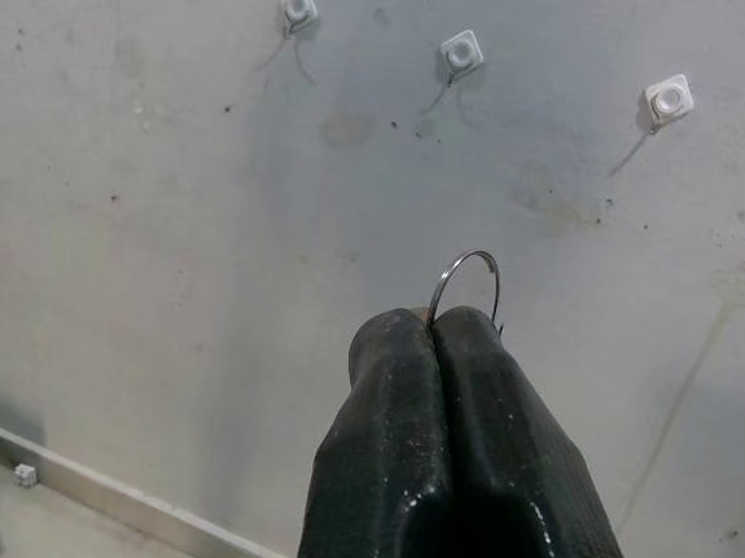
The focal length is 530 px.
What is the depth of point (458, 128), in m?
0.670
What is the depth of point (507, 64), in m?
0.635
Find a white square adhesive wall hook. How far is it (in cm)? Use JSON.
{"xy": [461, 52], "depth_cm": 64.2}
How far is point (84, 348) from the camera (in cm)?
94.5
